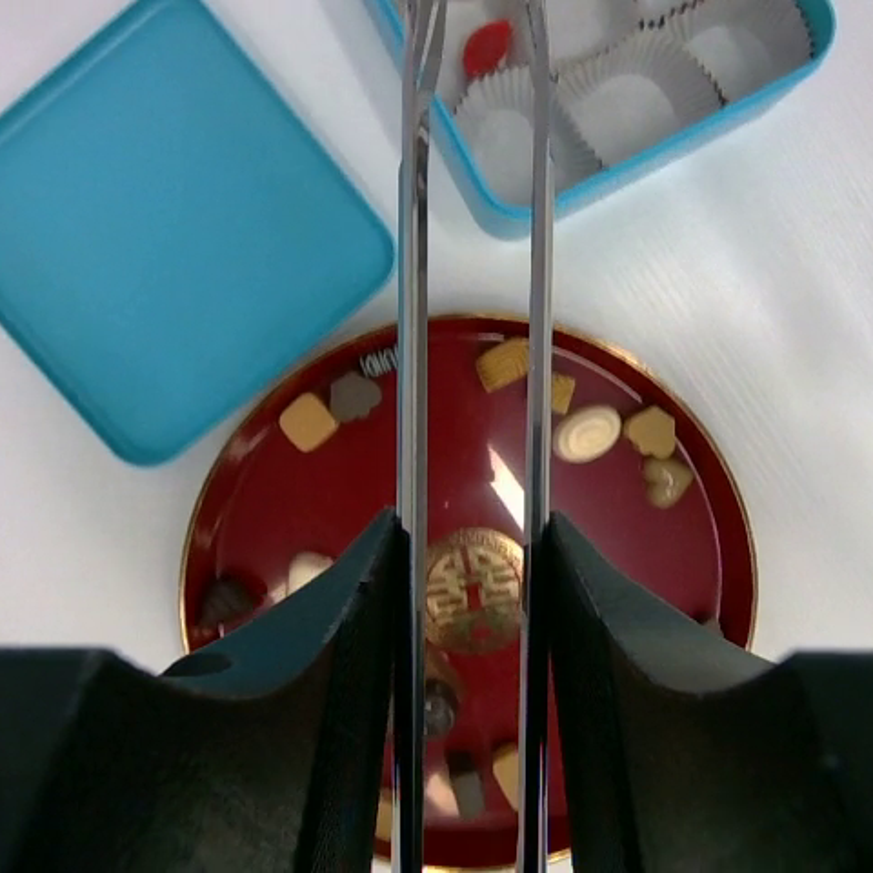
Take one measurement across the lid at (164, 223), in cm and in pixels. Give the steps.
Actual size: about 18.6 cm
Edges: (23, 344), (293, 114)
Size in pixels = sqrt((293 - 23)^2 + (344 - 114)^2) = 355 px
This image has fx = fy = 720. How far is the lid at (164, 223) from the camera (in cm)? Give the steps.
Depth = focal length * actual size / size in pixels = 720 * 18.6 / 355 = 37.7 cm
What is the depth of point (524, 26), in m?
0.356
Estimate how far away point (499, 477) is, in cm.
38.8
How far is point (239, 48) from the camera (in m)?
0.365
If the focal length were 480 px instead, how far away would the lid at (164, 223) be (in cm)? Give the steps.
Depth = focal length * actual size / size in pixels = 480 * 18.6 / 355 = 25.1 cm
